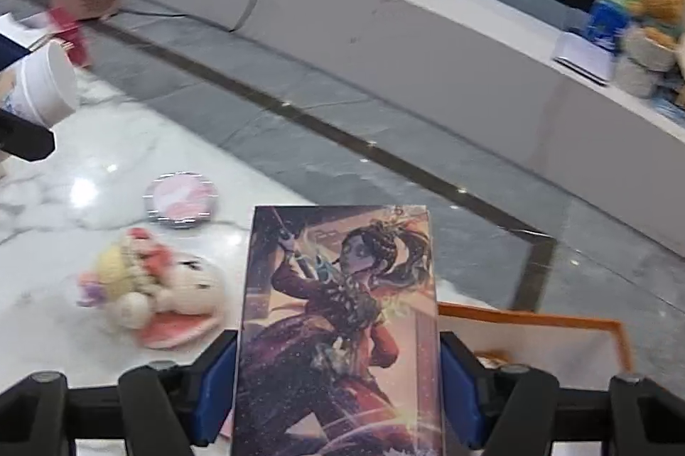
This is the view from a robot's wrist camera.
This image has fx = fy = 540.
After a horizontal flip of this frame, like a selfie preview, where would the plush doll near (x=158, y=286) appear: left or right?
right

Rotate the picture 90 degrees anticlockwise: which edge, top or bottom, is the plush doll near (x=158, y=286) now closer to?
bottom

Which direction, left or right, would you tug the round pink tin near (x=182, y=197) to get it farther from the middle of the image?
left

